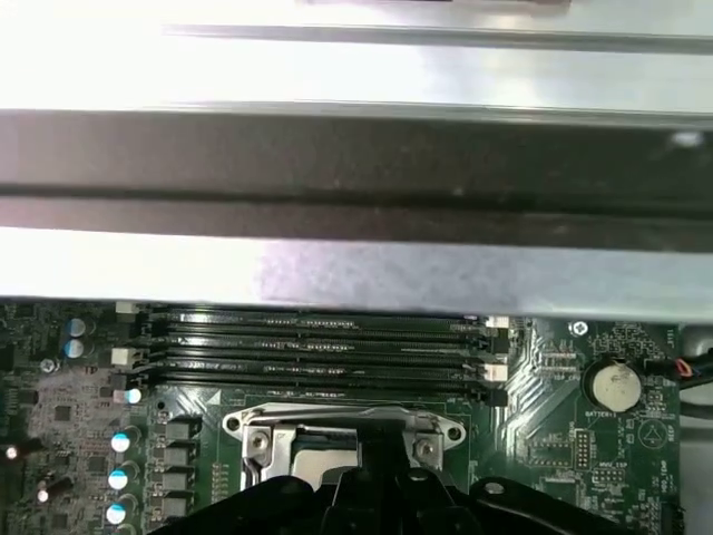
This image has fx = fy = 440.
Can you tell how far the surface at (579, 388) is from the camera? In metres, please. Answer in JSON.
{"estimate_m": 0.187}
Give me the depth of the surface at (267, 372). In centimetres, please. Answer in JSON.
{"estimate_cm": 18.8}
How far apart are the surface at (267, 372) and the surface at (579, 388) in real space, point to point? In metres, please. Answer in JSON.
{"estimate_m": 0.133}
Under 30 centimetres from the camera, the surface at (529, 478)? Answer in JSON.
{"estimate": true}
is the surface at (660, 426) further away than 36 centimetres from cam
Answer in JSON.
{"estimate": false}
